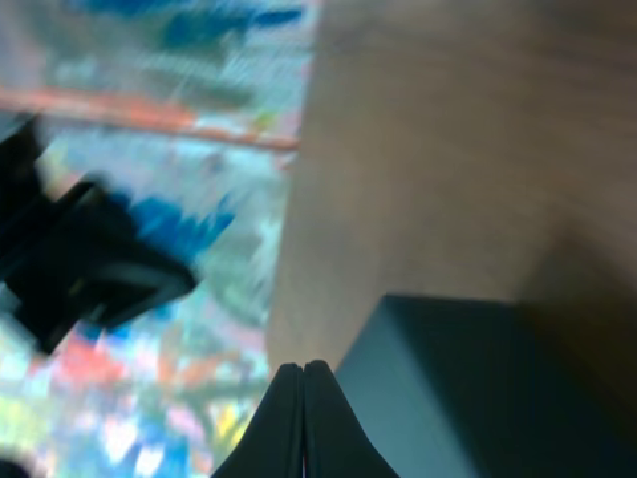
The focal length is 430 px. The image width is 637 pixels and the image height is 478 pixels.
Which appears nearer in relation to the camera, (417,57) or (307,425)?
(307,425)

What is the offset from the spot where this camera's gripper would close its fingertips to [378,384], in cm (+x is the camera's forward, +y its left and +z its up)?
(12.5, -3.5, -3.9)

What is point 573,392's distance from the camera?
20.4cm

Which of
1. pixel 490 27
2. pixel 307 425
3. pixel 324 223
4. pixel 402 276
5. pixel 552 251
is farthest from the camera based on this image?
pixel 324 223

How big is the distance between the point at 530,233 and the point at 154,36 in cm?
100.1

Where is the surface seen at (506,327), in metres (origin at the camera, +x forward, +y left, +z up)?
(0.238, -0.101, -0.048)

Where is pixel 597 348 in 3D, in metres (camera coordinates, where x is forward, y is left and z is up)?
(0.203, -0.128, -0.050)

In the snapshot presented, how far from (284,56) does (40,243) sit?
0.940m

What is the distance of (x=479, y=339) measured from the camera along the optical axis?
0.724 feet

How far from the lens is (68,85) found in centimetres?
99.5

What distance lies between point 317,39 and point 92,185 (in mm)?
623

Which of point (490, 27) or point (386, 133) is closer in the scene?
point (490, 27)

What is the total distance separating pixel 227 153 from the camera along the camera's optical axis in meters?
1.125

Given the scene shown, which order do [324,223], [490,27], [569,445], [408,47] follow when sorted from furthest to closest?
[324,223]
[408,47]
[490,27]
[569,445]

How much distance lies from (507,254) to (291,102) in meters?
0.922

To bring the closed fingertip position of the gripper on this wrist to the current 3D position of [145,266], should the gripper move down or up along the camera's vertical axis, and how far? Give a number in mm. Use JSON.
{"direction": "up", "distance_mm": 20}

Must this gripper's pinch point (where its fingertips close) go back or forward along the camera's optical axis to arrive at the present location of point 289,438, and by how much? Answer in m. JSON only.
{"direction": "back", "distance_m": 0.030}

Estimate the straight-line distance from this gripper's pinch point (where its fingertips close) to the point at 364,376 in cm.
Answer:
15.0

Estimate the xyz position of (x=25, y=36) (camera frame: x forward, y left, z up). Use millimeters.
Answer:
(938, 667, 462)

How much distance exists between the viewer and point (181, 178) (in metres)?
1.134

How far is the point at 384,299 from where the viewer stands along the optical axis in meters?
0.237

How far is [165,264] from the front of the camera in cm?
22.4

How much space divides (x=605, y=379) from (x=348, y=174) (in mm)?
395

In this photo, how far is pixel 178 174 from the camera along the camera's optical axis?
1.128 metres

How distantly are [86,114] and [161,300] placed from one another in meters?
0.993

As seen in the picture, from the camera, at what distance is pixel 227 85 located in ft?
3.452

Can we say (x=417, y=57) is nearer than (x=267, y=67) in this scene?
Yes
